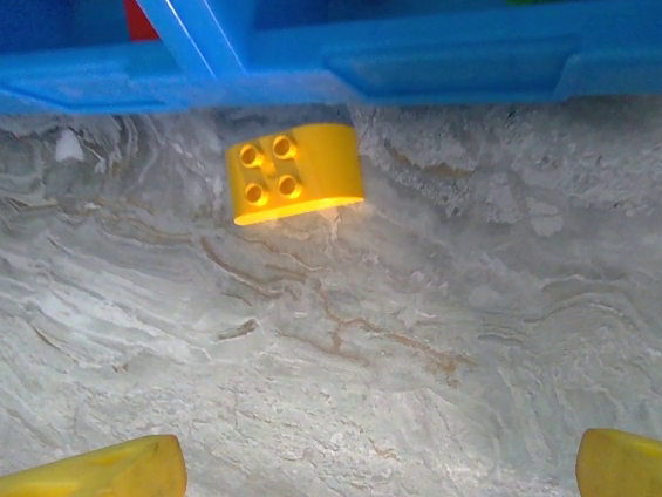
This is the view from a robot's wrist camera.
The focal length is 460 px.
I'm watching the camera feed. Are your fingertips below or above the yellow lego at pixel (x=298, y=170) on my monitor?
Below
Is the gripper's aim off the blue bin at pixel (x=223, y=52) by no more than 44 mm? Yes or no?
No
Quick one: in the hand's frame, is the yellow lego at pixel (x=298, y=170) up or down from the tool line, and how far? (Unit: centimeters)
3.3 cm up
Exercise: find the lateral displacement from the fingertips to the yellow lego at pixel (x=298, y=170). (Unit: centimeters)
3.3 cm to the left
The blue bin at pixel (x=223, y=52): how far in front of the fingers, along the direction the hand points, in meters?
0.093 m
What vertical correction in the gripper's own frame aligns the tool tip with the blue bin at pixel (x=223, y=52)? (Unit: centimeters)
7.6 cm up
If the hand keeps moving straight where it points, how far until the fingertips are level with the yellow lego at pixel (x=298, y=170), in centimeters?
11.9 cm
